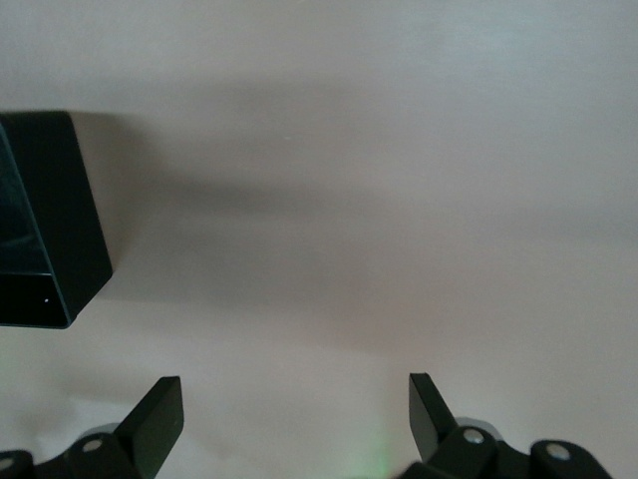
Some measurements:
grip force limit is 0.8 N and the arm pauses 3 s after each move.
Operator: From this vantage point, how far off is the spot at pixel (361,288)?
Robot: The camera is 48.8 cm from the spot at pixel (361,288).
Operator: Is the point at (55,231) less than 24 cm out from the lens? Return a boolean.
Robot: False
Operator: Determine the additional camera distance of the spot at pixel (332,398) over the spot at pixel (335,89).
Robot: Looks like 18.1 cm.
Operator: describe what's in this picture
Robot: a robot gripper's two dark fingers reach in from the bottom over a pale, mostly bare surface, with a black boxy object cut off at the left edge.
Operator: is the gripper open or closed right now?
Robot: it's open, with a wide gap between the two fingers.
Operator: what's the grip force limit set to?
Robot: 0.8 N
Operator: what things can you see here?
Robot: a black box-like object and two black gripper fingers over a plain pale surface.
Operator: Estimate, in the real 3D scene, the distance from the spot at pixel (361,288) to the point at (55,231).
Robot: Somewhere around 35.3 cm.
